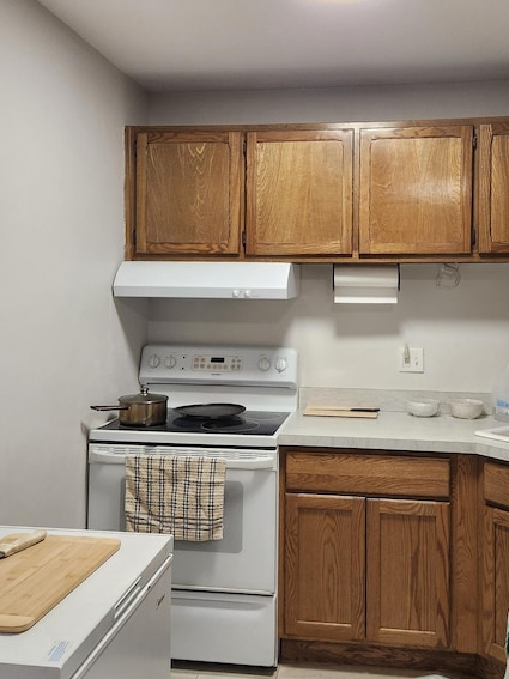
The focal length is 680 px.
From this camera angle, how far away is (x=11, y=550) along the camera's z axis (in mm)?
1803

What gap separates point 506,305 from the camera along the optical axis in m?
3.19

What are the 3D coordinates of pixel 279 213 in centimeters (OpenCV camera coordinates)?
(11, -57, 305)

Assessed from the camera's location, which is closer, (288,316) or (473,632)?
(473,632)

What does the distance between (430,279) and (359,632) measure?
1603mm

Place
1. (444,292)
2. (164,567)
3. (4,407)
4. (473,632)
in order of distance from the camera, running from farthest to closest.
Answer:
1. (444,292)
2. (473,632)
3. (4,407)
4. (164,567)

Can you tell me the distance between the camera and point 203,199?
123 inches

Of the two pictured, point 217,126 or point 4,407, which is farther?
point 217,126

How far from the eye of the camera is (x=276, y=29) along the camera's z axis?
2.52m

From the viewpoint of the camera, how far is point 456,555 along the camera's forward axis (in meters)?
2.75

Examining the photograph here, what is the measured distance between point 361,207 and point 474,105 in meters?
0.77

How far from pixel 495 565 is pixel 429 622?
361mm

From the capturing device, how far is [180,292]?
3.08m

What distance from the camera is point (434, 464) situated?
8.99 feet

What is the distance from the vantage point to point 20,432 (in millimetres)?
2343

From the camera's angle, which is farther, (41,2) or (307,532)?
(307,532)

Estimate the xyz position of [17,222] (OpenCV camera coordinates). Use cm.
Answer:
(-77, -38, 226)

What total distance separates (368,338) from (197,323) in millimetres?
874

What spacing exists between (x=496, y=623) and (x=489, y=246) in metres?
1.52

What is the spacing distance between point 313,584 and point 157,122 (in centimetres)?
231

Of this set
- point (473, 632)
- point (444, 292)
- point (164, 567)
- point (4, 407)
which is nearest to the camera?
point (164, 567)

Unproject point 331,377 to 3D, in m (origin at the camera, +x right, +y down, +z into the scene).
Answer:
(0.38, 0.19, 3.41)

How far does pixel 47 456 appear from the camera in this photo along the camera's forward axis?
8.37 ft
